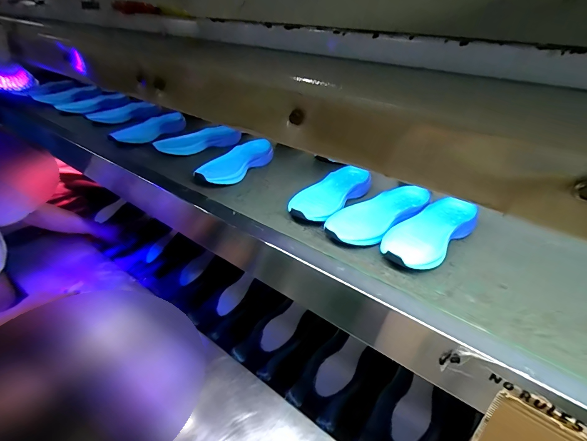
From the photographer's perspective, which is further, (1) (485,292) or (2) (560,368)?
(1) (485,292)

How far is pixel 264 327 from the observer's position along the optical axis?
85.7cm

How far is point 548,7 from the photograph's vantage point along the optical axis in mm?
317

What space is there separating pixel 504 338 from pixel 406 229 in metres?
0.21

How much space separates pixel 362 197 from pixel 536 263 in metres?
0.33

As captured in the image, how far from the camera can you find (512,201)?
0.21 m

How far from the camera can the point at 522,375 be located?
368mm

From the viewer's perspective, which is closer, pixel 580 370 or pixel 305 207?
pixel 580 370

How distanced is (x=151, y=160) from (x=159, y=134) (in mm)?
88

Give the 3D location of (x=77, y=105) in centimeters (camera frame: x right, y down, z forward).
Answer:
(-86.1, -45.8, 130.0)

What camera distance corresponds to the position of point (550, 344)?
0.41 metres

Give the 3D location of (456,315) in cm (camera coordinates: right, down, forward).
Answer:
(22.1, 12.9, 44.2)

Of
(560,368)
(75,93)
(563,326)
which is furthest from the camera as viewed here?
(75,93)

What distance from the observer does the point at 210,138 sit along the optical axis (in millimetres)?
931

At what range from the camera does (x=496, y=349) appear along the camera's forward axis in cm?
39.8

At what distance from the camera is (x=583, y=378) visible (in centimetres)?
36.8

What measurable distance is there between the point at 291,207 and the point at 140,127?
70.0 centimetres

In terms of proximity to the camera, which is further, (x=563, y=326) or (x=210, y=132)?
(x=210, y=132)

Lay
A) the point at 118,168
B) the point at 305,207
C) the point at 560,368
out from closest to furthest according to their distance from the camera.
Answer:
the point at 560,368, the point at 305,207, the point at 118,168

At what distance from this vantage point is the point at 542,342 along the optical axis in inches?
16.08

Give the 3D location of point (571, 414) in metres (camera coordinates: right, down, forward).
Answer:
(0.297, 0.207, 0.349)

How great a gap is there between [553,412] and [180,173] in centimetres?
96.4

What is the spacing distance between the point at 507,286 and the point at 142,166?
0.91m
